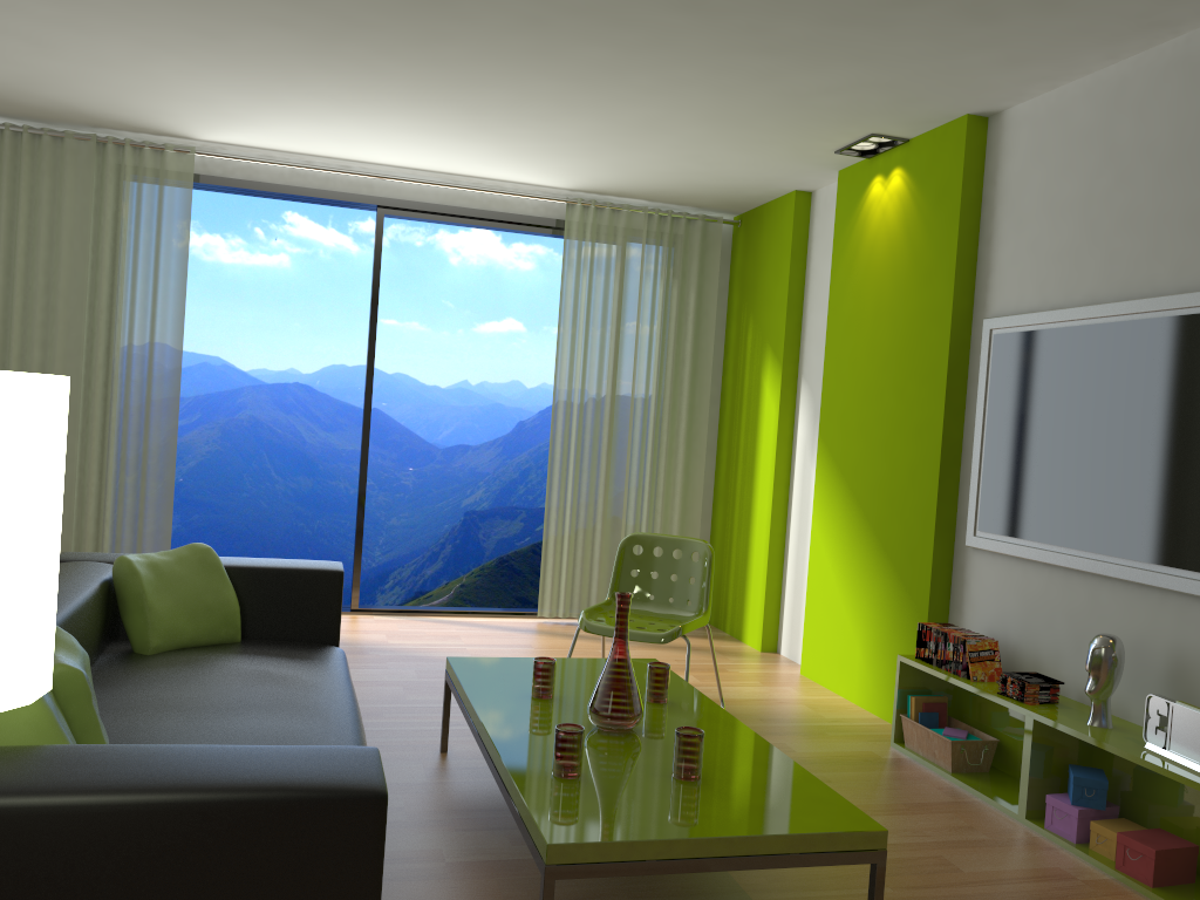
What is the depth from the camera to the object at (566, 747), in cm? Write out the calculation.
Opposite edges: (569, 722), (565, 779)
True span across the line of sight: about 14.2 cm
Span in pixels = sqrt((569 - 565)^2 + (779 - 722)^2) = 57 px
Focal length: about 1040 px
Depth = focal length * true span / span in pixels = 1040 * 14.2 / 57 = 259.1 cm
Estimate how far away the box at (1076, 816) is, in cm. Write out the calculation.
Opposite edges: (1045, 799), (1118, 816)
True span across the line of sight: about 24.0 cm
Span in pixels = sqrt((1118 - 1045)^2 + (816 - 799)^2) = 75 px
Depth = focal length * true span / span in pixels = 1040 * 24.0 / 75 = 332.8 cm
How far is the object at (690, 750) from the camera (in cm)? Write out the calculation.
Opposite edges: (690, 726), (686, 781)
True span across the line of sight: about 14.3 cm
Span in pixels = sqrt((690 - 686)^2 + (781 - 726)^2) = 55 px
Depth = focal length * true span / span in pixels = 1040 * 14.3 / 55 = 270.4 cm
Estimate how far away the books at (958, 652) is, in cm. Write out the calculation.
Opposite edges: (916, 636), (1001, 666)
True span across the line of sight: about 34.9 cm
Span in pixels = sqrt((1001 - 916)^2 + (666 - 636)^2) = 90 px
Depth = focal length * true span / span in pixels = 1040 * 34.9 / 90 = 403.3 cm
